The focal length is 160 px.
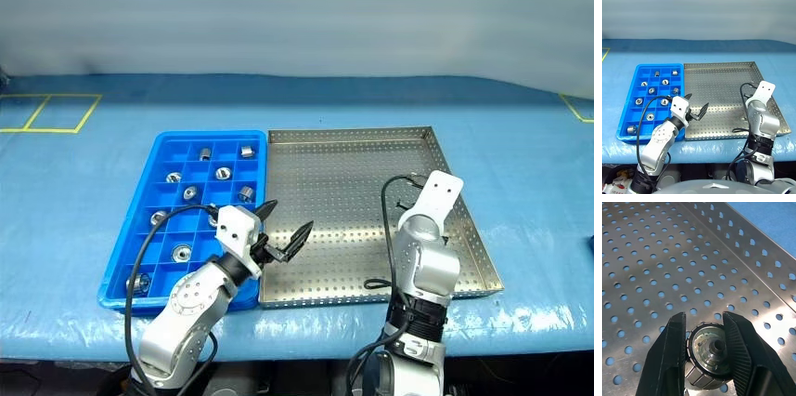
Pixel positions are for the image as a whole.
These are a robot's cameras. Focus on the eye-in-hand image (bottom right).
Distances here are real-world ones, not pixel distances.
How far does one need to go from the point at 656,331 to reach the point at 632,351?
2.5cm

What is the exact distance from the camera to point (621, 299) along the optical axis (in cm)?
14.6

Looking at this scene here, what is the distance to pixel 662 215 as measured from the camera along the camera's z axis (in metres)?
0.208

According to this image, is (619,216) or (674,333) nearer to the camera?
(674,333)

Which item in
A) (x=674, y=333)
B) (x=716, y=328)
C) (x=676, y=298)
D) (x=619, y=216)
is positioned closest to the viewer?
(x=674, y=333)

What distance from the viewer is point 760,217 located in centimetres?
21.5

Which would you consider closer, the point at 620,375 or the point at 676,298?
the point at 620,375

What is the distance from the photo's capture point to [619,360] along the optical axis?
0.121 meters

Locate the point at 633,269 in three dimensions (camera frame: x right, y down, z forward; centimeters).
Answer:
(-6.9, -3.2, 16.4)

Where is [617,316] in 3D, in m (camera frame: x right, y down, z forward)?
(-0.073, 0.016, 0.137)

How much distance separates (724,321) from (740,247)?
0.118 meters

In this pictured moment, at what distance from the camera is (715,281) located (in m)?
0.165

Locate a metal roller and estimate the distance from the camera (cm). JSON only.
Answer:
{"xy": [710, 357], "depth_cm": 8.9}

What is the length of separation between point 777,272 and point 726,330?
4.12 inches

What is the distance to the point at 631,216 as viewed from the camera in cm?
20.3

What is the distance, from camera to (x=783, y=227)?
208mm

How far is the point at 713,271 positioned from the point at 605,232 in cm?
14.4

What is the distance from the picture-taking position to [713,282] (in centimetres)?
16.4
